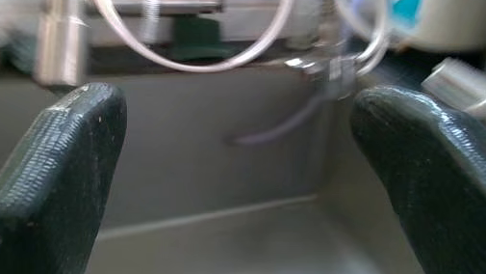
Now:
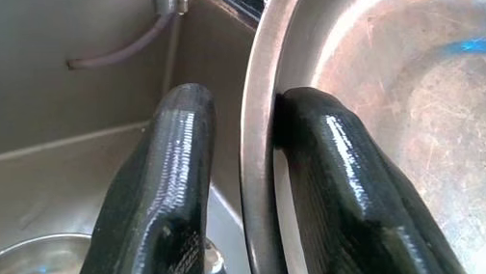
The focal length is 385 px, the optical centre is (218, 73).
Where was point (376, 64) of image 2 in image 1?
out of view
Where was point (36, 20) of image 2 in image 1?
[204, 102]
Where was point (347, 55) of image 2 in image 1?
out of view
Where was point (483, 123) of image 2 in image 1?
out of view
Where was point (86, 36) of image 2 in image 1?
[244, 115]
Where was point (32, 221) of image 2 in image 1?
out of view
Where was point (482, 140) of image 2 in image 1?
out of view
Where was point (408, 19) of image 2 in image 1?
out of view
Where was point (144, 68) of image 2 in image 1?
[294, 144]
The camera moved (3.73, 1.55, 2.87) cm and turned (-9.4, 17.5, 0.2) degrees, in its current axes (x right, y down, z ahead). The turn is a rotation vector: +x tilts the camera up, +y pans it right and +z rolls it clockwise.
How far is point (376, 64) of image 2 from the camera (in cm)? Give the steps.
Same point in image 1: out of view, so can't triangulate
Depth by eye ~ 12.9 cm
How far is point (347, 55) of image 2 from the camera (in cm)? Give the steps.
Same point in image 1: out of view, so can't triangulate
Depth by eye ~ 12.7 cm
